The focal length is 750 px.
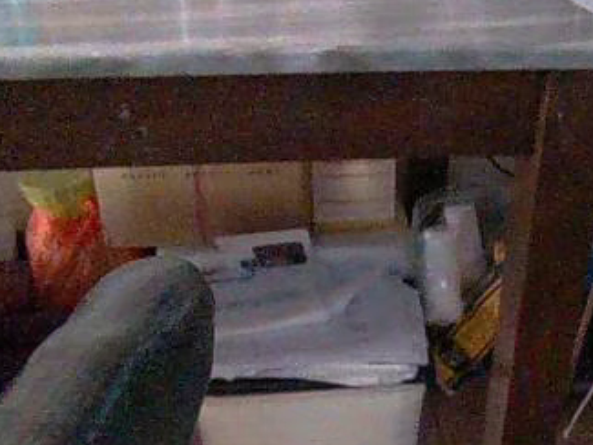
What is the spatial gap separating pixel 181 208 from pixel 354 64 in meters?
0.610

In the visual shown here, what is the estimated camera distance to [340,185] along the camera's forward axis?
110.7cm

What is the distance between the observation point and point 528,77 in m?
0.532

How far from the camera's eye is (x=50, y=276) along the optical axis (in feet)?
3.802

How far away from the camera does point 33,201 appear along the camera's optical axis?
3.735 ft

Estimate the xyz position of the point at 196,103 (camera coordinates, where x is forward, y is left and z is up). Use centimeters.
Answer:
(54.0, 6.8, 8.4)

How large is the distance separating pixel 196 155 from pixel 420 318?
1.650 feet

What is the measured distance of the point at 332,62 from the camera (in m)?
0.511

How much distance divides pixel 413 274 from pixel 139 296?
1011 mm

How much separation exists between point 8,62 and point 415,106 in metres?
0.272

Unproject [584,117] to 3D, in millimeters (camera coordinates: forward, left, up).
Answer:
(546, -221, 81)

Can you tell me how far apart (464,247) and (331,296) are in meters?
0.215

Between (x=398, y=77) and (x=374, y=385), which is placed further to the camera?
(x=374, y=385)

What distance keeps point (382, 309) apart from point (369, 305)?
1.8 cm

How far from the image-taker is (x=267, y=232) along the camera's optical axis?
1.050 m

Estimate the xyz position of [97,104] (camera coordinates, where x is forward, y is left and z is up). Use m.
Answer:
(0.534, 0.133, 0.080)

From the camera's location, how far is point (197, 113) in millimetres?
548

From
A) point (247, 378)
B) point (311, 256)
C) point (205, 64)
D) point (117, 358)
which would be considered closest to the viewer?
point (117, 358)

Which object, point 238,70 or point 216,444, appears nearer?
point 238,70

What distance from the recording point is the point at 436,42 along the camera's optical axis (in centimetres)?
52.5

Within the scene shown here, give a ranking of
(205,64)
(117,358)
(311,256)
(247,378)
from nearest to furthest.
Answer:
(117,358)
(205,64)
(247,378)
(311,256)

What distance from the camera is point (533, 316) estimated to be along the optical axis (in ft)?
2.110

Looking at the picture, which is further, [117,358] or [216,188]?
[216,188]
